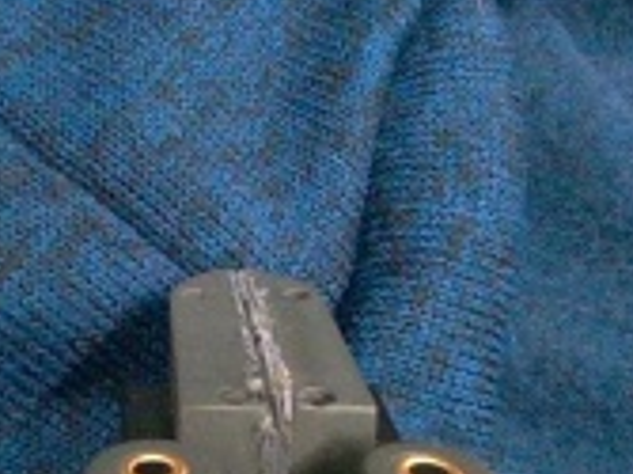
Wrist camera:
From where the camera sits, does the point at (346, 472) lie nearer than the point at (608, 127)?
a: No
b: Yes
b: Yes
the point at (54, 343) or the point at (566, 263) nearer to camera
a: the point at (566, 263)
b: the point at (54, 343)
b: the point at (54, 343)
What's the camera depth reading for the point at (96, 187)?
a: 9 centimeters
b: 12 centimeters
b: 12 centimeters
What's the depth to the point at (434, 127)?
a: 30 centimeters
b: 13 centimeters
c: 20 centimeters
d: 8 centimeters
b: 13 centimeters
